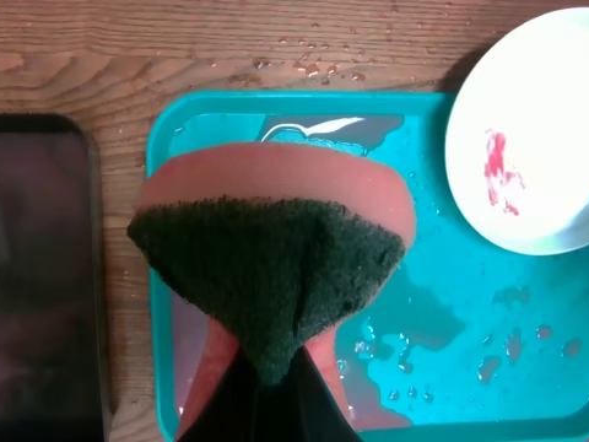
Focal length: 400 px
1. Verify: the sponge @ (269,240) has smaller depth from the camera than pixel (273,60).
Yes.
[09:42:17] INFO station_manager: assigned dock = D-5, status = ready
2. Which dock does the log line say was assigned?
The assigned dock is D-5.
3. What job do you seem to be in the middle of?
washing dishes
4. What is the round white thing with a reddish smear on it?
It looks like a plate.
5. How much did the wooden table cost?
I can't tell the table's price from the photo.
